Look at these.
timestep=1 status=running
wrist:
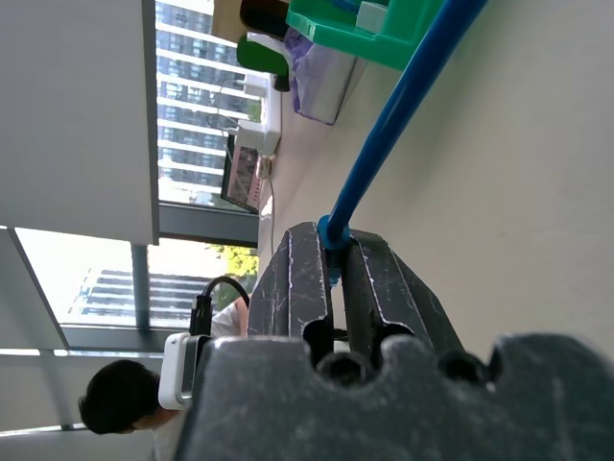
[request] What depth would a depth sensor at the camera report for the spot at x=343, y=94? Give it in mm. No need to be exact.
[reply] 366 mm
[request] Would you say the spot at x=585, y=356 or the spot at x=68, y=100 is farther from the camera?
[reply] the spot at x=68, y=100
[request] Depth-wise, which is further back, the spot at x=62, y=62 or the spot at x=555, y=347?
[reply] the spot at x=62, y=62
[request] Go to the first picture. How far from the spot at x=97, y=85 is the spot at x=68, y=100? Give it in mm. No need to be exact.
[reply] 82 mm
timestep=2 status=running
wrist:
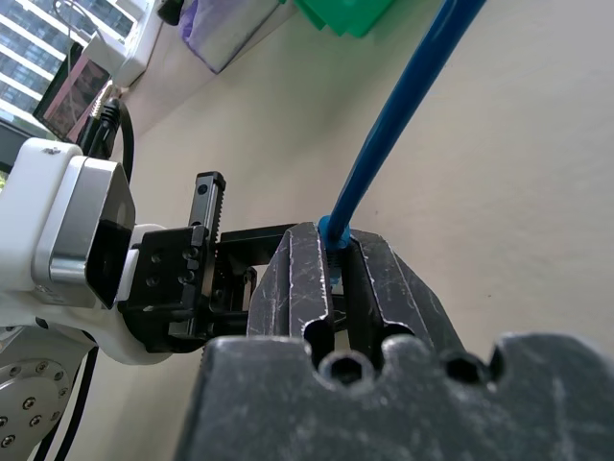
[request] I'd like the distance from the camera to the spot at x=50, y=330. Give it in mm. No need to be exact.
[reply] 164 mm
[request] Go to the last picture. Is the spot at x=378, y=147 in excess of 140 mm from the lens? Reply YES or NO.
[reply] NO
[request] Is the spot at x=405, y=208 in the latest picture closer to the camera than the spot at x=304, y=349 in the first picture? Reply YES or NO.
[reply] NO
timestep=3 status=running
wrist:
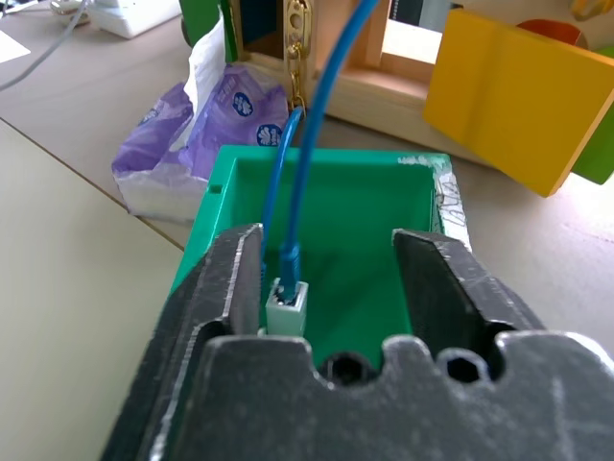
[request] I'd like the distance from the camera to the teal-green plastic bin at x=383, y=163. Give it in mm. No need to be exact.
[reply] 187 mm
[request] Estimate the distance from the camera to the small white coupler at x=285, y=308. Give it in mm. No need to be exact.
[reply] 144 mm
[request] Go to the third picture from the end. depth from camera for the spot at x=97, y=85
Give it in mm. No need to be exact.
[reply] 821 mm
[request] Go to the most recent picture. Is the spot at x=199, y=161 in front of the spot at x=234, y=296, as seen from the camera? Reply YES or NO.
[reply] NO
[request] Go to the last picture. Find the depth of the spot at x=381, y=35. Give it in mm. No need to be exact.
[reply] 341 mm
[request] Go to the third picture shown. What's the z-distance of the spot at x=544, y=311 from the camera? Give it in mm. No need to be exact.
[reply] 205 mm
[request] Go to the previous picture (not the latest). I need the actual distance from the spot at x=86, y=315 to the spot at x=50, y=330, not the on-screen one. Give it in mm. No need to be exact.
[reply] 53 mm
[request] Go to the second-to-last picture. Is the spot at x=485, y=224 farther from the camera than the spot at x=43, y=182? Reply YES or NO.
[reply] YES
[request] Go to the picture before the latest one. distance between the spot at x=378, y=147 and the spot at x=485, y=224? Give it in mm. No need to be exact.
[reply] 93 mm
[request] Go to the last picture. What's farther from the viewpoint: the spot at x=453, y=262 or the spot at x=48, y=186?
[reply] the spot at x=48, y=186
